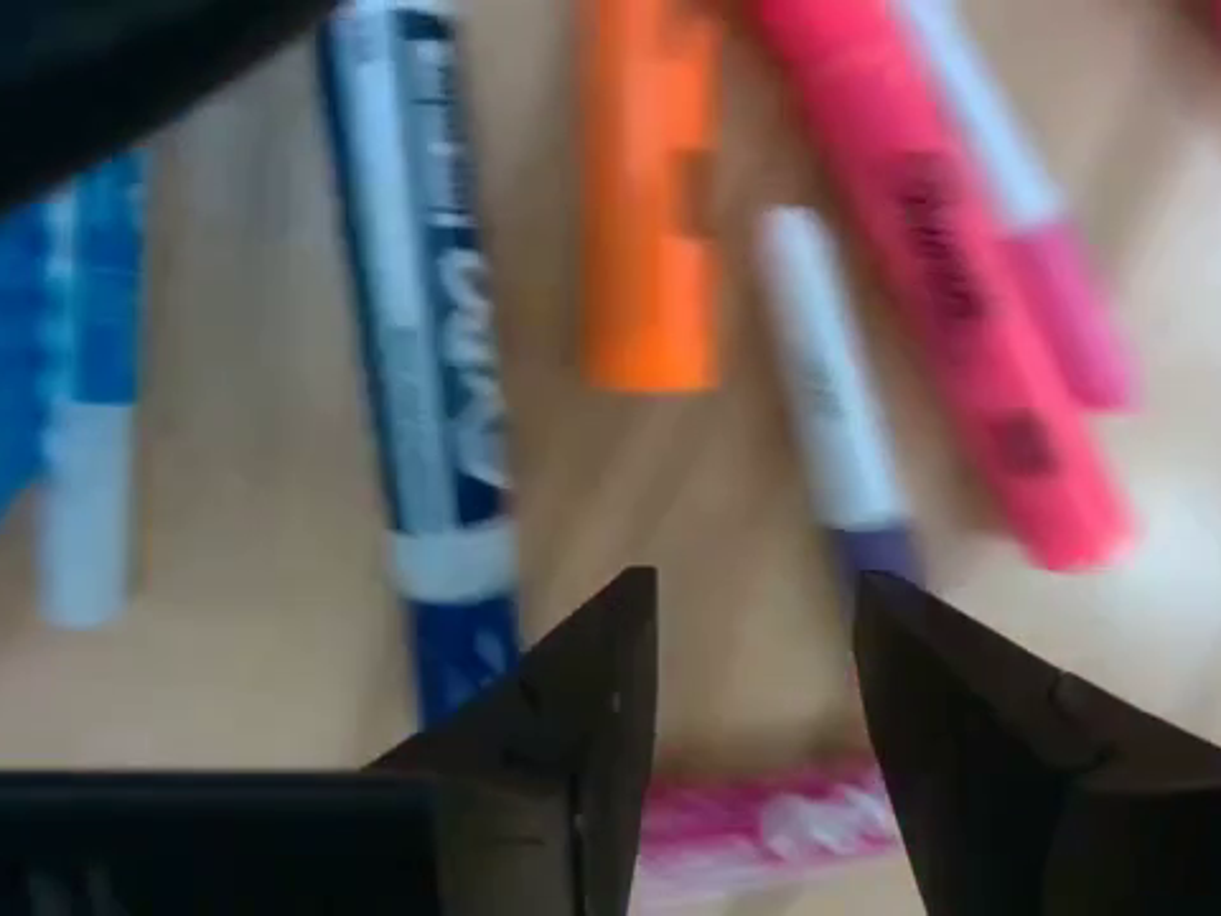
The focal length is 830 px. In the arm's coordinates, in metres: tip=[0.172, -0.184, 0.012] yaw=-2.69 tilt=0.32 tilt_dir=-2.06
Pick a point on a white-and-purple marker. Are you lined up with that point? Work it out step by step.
White-and-purple marker: pixel (822, 410)
Spot straight below the gripper: (707, 556)
Error right in the image: about 0.016 m
Error up in the image: about 0.024 m
Image right, in the arm's axes = (cos(yaw), sin(yaw)) = (cos(-2.69), sin(-2.69)) = (-0.900, -0.436)
Image up, in the arm's axes = (-sin(yaw), cos(yaw)) = (0.436, -0.900)
Move = error right * image right + error up * image up = 0.016 * (-0.900, -0.436) + 0.024 * (0.436, -0.900) = (-0.004, -0.029) m
Target = tip + move = (0.172, -0.184) + (-0.004, -0.029) = (0.168, -0.213) m
Length of the move = sqrt((-0.004)^2 + (-0.029)^2) = 0.029 m
Lined up (within 0.02 m)? 0.029 >= 0.02, so no
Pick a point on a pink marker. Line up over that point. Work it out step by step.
Pink marker: pixel (759, 820)
Spot straight below the gripper: (707, 556)
Error right in the image: about 0.005 m
Error up in the image: about -0.042 m
Image right, in the arm's axes = (cos(yaw), sin(yaw)) = (cos(-2.69), sin(-2.69)) = (-0.900, -0.436)
Image up, in the arm's axes = (-sin(yaw), cos(yaw)) = (0.436, -0.900)
Move = error right * image right + error up * image up = 0.005 * (-0.900, -0.436) + (-0.042) * (0.436, -0.900) = (-0.023, 0.036) m
Target = tip + move = (0.172, -0.184) + (-0.023, 0.036) = (0.149, -0.148) m
Length of the move = sqrt((-0.023)^2 + 0.036^2) = 0.043 m
Lined up before the move (within 0.02 m)? 0.043 >= 0.02, so no
